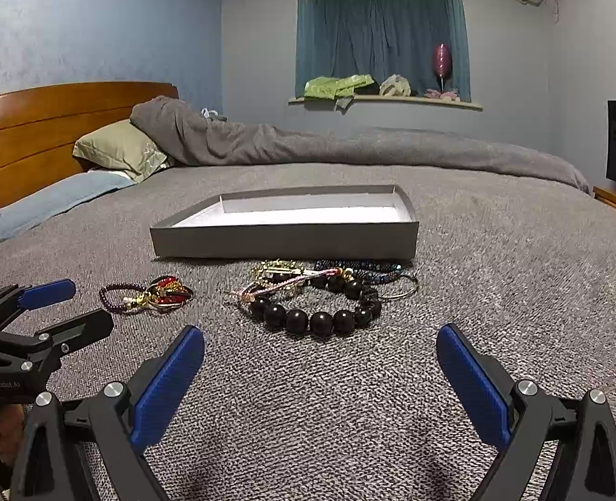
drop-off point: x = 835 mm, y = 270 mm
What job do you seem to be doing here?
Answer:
I seem to be picking up the bracelets, probably to put them in the open box.
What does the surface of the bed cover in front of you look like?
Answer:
Speckled grey woven texture
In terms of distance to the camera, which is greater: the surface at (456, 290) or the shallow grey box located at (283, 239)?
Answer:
shallow grey box located at (283, 239)
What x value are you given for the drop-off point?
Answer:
The x value for the drop-off point is 835 mm.
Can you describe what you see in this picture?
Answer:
Gripper jaws with blue pads are held over a grey bed where beaded bracelets lie in front of a shallow open box, with a wooden headboard, a pillow and a curtained window behind.
